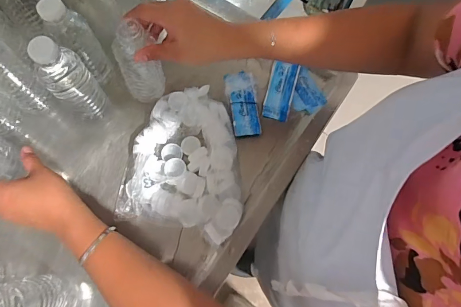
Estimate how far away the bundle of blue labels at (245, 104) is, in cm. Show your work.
Opposite edges: (237, 72), (249, 137)
Physical size: about 10.4 cm
Size in pixels = sqrt((249 - 237)^2 + (137 - 72)^2) = 66 px
Focal length: about 330 px
Depth = focal length * physical size / size in pixels = 330 * 10.4 / 66 = 52.0 cm
